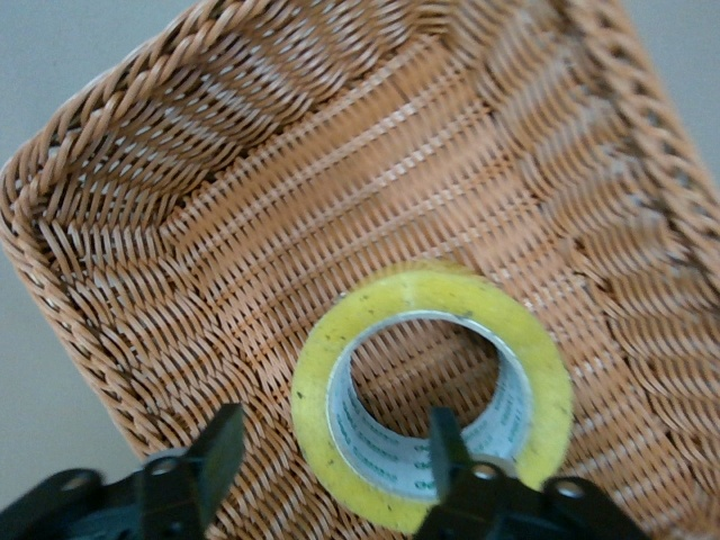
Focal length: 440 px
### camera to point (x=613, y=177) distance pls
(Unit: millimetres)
166 mm

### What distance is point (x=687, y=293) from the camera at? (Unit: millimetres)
164 mm

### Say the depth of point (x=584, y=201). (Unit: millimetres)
184 mm

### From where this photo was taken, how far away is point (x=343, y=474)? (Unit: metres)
0.185 m

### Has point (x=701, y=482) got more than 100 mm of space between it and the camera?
yes

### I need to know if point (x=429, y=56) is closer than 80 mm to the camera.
no

